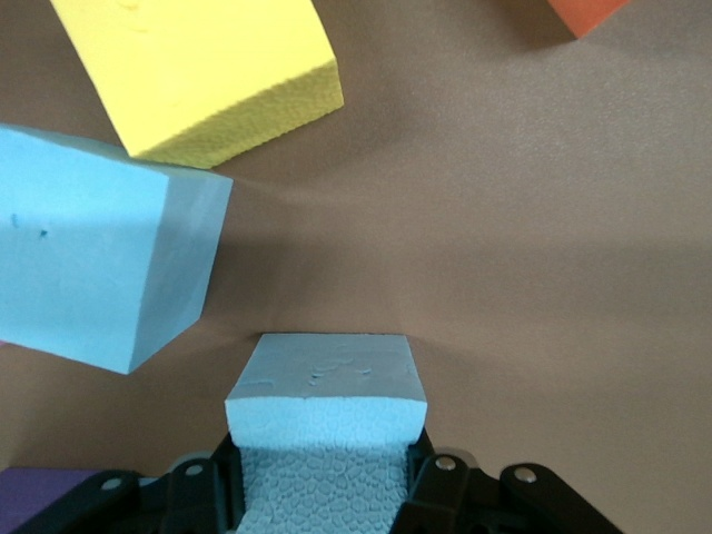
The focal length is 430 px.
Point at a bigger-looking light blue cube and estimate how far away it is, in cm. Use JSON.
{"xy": [101, 268], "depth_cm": 11.8}
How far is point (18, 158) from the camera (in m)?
0.11
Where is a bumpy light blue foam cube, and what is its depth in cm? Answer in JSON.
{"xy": [327, 388], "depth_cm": 12.9}
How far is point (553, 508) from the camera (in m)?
0.09
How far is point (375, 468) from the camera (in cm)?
12.5
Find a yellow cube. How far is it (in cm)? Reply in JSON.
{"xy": [195, 62], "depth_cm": 10.7}
